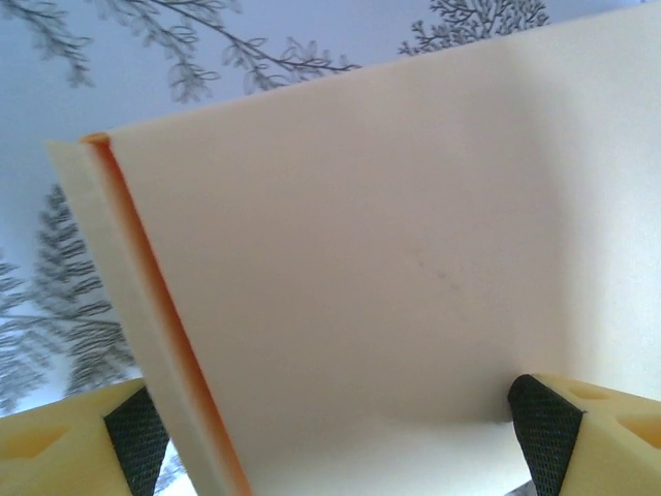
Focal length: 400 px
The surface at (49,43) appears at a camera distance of 9 cm.
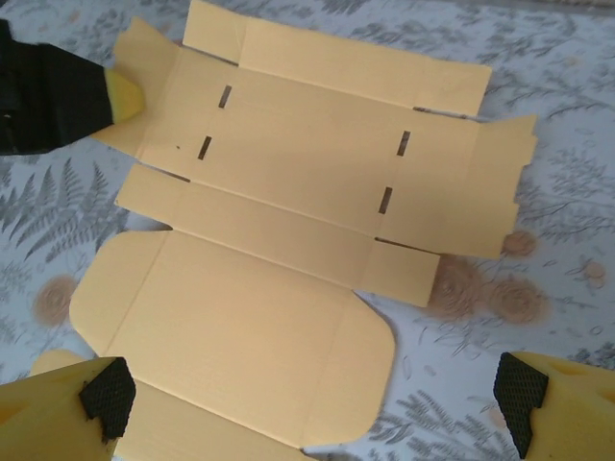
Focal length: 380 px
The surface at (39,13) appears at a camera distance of 47 cm.
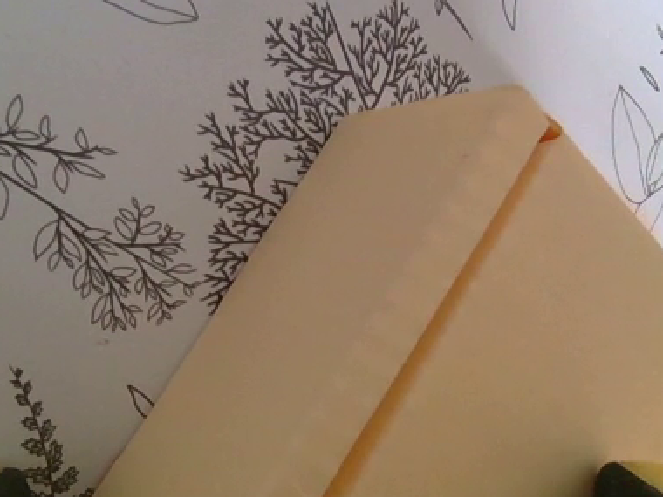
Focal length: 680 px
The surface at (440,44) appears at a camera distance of 12 cm.
